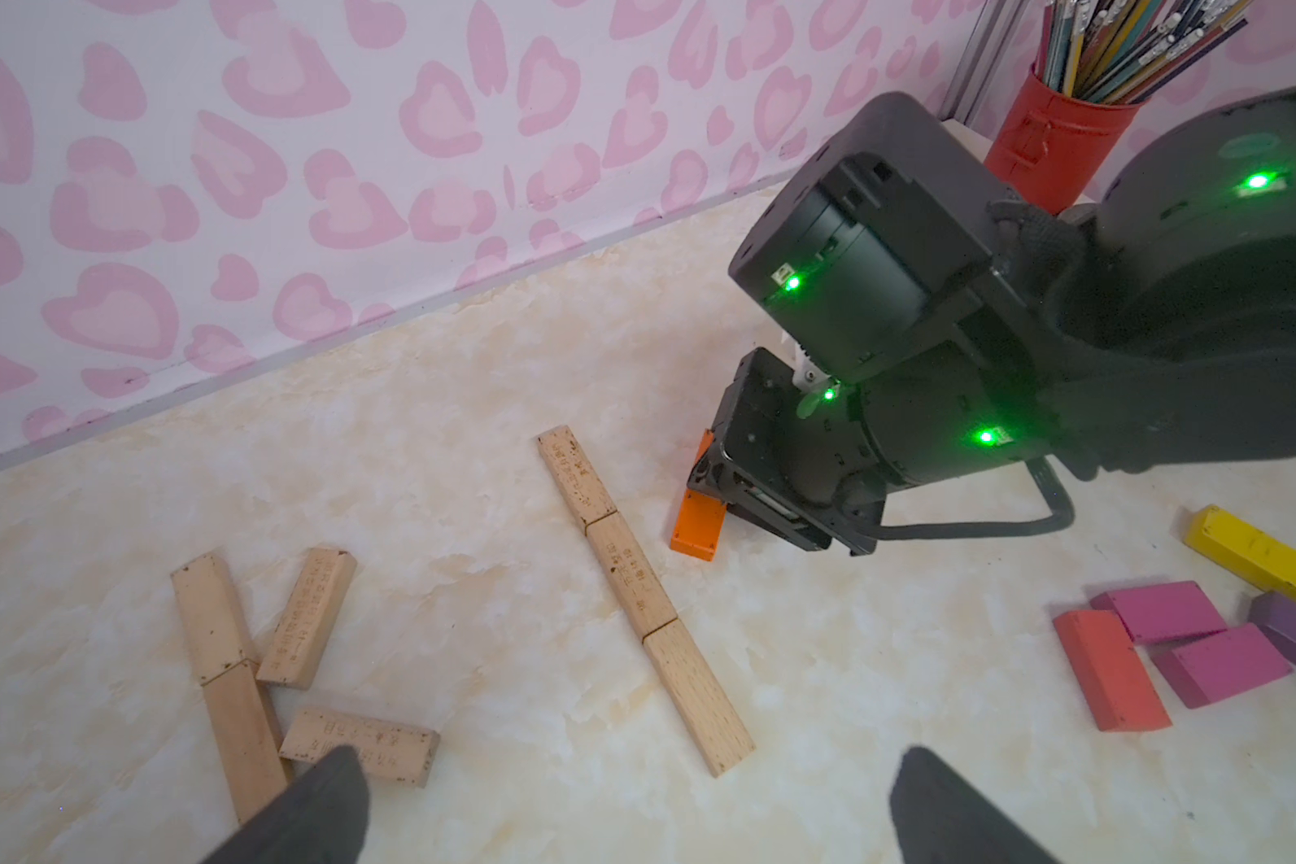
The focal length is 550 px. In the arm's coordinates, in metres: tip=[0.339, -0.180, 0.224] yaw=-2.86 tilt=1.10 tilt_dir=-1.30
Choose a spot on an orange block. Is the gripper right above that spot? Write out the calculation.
Orange block: at (696, 525)
Spot straight below the gripper: (622, 848)
Gap right in the picture: about 0.043 m
Gap up in the picture: about 0.150 m
Picture right, in the arm's axes = (cos(yaw), sin(yaw)) = (cos(-2.86), sin(-2.86)) = (-0.961, -0.278)
Picture up, in the arm's axes = (-sin(yaw), cos(yaw)) = (0.278, -0.961)
Move = gap right * picture right + gap up * picture up = 0.043 * (-0.961, -0.278) + 0.150 * (0.278, -0.961) = (0.000, -0.156) m
Target = tip + move = (0.339, -0.180) + (0.000, -0.156) = (0.339, -0.336) m
Distance to move = sqrt(0.000^2 + (-0.156)^2) = 0.156 m
Lined up (within 0.02 m)? 0.156 >= 0.02, so no
